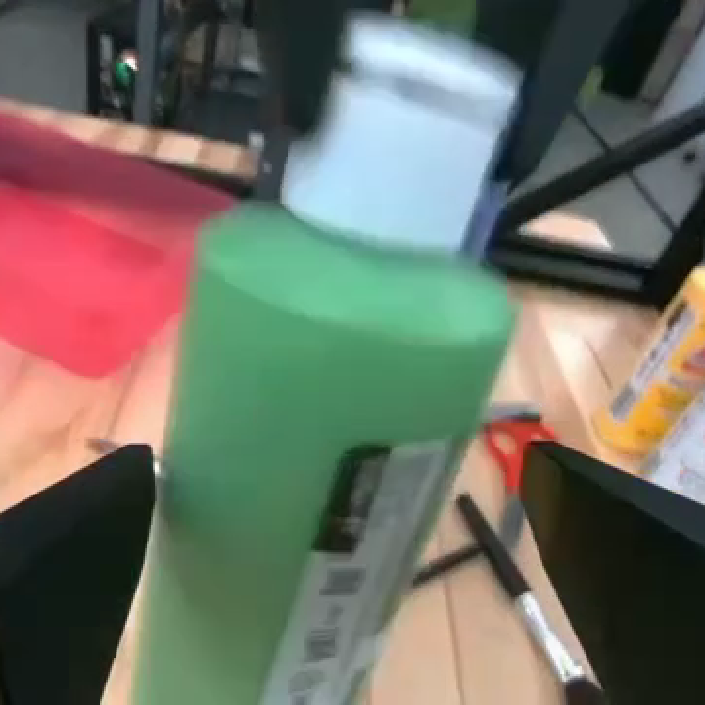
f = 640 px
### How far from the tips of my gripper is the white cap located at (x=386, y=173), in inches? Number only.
2.1

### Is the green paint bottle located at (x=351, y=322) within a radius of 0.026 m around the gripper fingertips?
no

